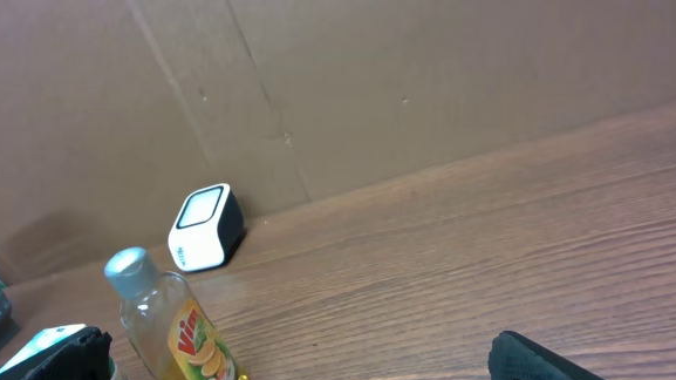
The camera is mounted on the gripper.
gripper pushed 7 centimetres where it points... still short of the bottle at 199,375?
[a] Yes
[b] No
[a] Yes

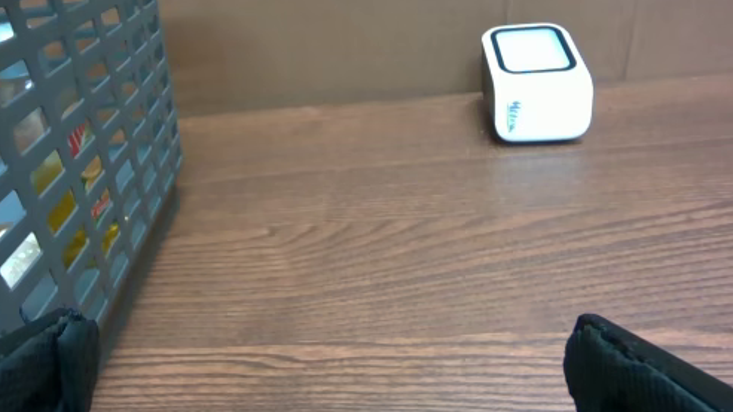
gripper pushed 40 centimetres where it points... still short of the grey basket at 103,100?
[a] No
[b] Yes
[a] No

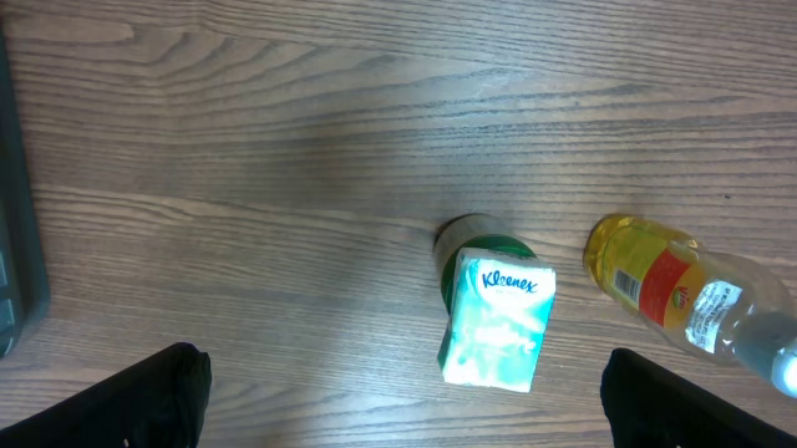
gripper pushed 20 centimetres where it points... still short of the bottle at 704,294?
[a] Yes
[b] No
[b] No

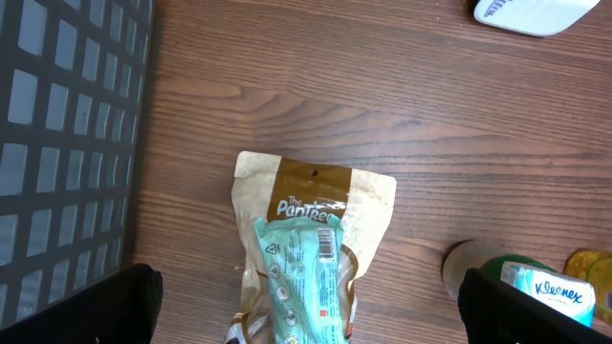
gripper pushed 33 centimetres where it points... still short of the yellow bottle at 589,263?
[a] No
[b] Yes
[a] No

